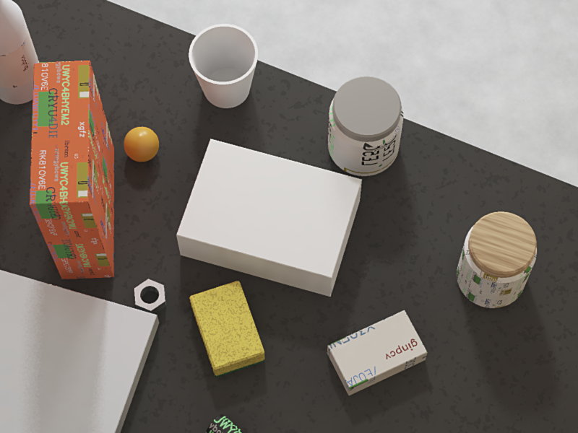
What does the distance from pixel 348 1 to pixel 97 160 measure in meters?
1.11

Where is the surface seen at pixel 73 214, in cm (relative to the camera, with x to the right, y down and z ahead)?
(-21.3, -0.2, 142.0)

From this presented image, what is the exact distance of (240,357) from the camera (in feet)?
4.97

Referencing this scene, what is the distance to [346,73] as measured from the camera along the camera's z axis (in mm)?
2451

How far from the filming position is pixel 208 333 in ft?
5.01

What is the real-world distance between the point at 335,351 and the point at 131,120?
1.222ft

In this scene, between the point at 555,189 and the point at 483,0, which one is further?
the point at 483,0

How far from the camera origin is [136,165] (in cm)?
163.9

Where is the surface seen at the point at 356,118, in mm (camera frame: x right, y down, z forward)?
(73, -106, 1548)

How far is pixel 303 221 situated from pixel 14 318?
0.33 metres

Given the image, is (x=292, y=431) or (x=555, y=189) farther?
(x=555, y=189)

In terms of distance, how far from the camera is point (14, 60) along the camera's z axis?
1.58 meters

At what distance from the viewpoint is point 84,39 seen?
1.70 meters

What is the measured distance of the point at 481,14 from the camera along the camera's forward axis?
2495mm

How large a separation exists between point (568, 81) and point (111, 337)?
1.19 meters

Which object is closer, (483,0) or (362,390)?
(362,390)

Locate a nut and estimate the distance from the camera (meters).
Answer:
[145, 289], 1.569 meters

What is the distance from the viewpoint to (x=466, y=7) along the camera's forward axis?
2501 mm
